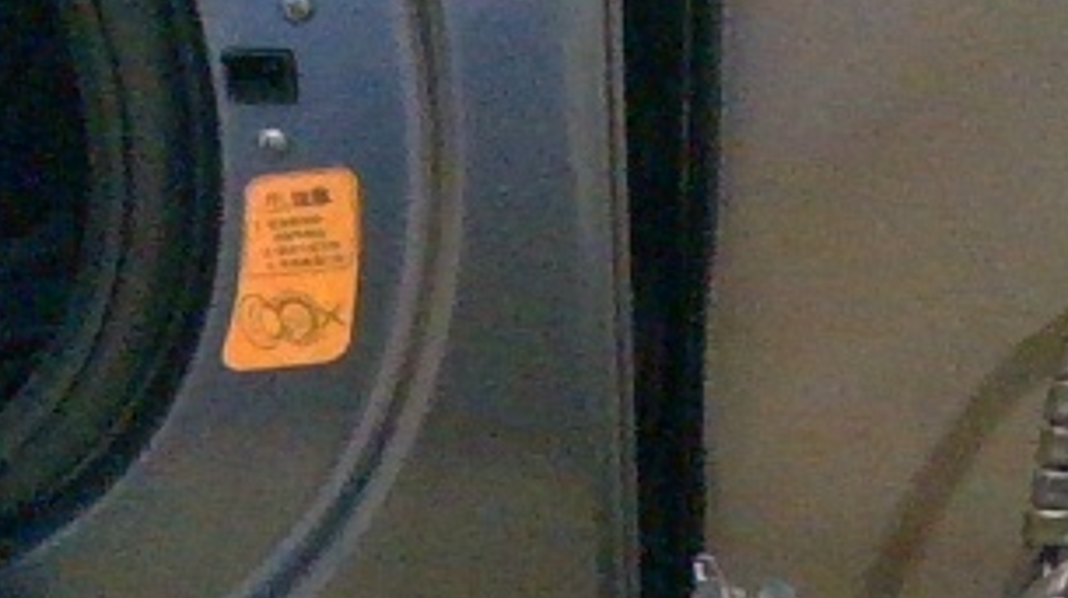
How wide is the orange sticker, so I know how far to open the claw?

That'd be about 3.2 centimeters.

